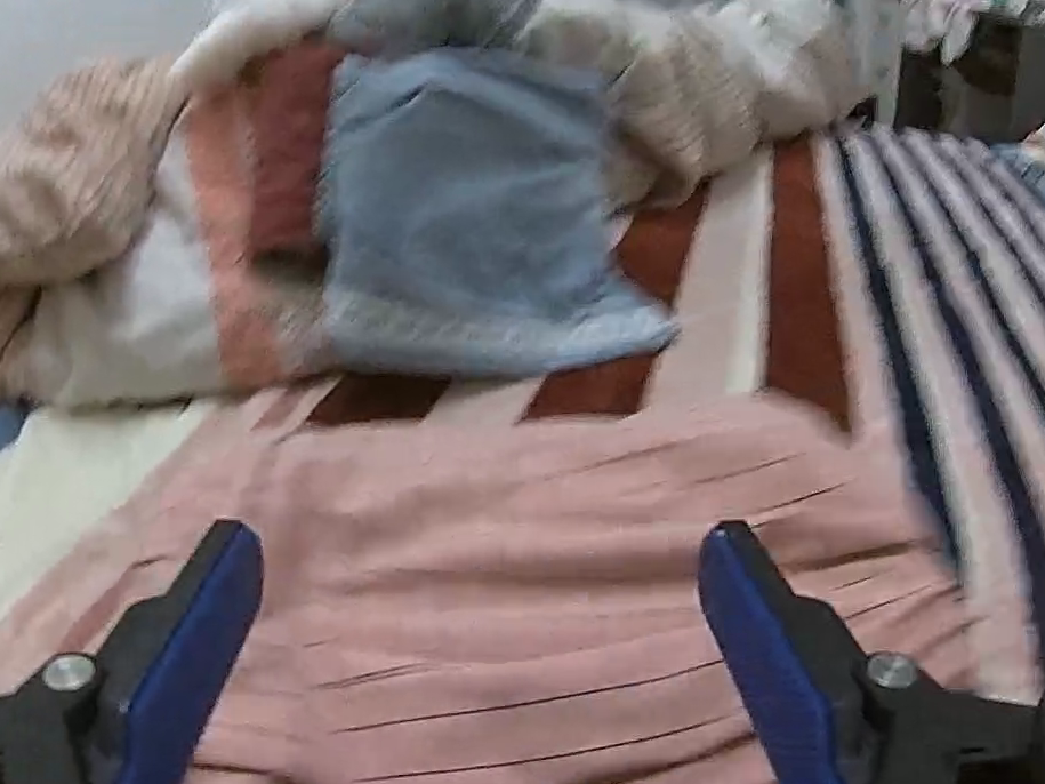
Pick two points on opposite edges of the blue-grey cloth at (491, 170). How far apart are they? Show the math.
True span ≈ 23.3 cm
Opposite edges: (485, 50), (503, 378)
Span in the image = sqrt((503 - 485)^2 + (378 - 50)^2) = 328 px
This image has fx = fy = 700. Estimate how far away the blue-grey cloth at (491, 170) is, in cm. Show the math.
Depth = focal length * true span / span in the image = 700 * 23.3 / 328 = 49.7 cm
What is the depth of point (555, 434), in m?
0.28
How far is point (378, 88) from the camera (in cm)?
41.7
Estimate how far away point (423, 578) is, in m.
0.22
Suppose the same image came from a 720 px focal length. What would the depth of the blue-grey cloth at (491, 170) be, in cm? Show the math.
Depth = focal length * true span / span in the image = 720 * 23.3 / 328 = 51.1 cm
